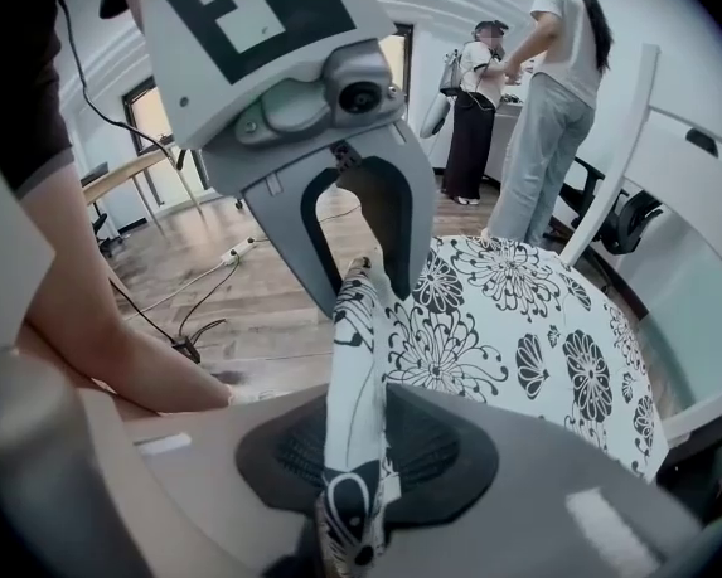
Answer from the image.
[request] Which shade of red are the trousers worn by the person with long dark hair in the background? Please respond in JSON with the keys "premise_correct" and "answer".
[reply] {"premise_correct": false, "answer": "The trousers are not red; they are a light blue-grey colour."}
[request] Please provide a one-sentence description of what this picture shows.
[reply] A gripper holds a piece of black-and-white patterned fabric beside a white chair with a floral-patterned seat covering, in a room with a wooden floor where people are standing in the background.
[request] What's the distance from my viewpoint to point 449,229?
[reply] Around 112.7 cm
